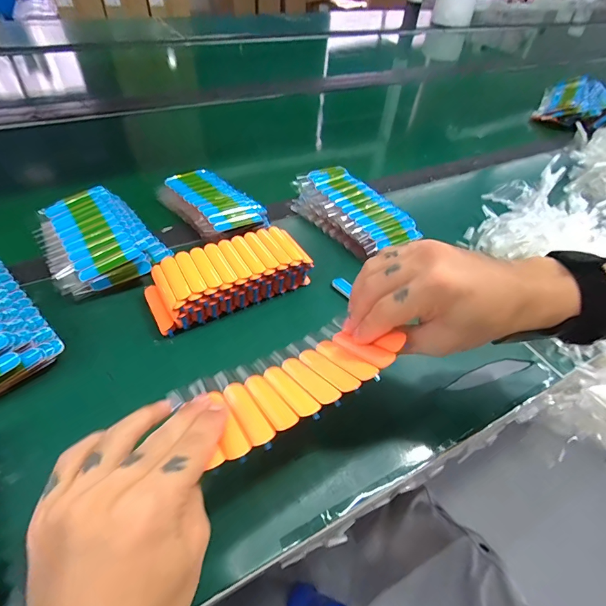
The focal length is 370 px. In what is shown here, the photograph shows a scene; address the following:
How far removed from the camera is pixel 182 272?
36.2 cm

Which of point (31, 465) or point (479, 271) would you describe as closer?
point (479, 271)

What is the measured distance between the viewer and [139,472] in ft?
0.556

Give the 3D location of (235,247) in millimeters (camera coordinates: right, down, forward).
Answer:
(-72, -60, 394)

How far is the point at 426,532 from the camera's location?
1.791 feet

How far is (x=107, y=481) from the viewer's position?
0.167 metres

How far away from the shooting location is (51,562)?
153mm

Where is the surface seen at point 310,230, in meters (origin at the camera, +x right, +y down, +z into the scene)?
(0.010, -0.097, 0.491)

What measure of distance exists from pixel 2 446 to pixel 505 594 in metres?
0.549

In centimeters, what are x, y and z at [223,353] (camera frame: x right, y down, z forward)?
(-8.2, 5.2, 37.7)

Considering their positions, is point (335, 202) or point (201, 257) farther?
point (335, 202)

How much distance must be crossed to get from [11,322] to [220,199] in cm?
26.6

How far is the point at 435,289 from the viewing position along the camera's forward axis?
0.718 feet

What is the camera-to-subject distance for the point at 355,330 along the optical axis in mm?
266

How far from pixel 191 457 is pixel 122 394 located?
0.192 metres

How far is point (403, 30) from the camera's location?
158.2cm

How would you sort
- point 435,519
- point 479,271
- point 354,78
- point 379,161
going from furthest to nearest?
1. point 379,161
2. point 354,78
3. point 435,519
4. point 479,271

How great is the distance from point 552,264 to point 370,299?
0.126m

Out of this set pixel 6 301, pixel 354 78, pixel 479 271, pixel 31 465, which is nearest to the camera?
pixel 479 271

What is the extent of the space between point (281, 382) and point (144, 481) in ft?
0.368

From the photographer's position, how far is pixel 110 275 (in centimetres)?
38.1

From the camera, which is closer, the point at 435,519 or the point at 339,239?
the point at 339,239

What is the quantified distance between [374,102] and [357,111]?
0.143m
